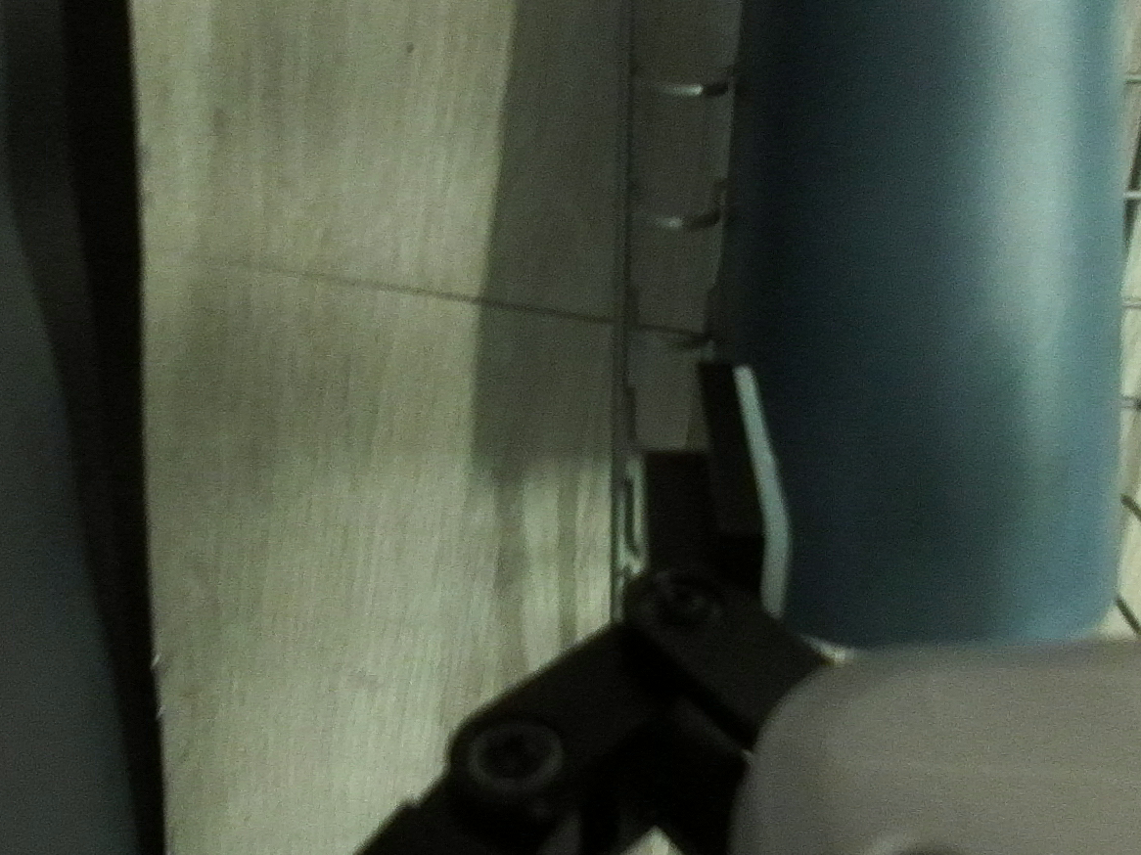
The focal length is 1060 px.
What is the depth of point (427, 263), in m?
0.285
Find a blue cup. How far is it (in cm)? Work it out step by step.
Location: (939, 238)
Edges: (725, 267), (1122, 267)
Apparent size = 1122 − 725 = 397 px
Actual size ≈ 7.5 cm
Depth = focal length × actual size ÷ apparent size = 1060 × 7.5 ÷ 397 = 20.0 cm
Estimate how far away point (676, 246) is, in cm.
27.7
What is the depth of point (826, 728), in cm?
7.6
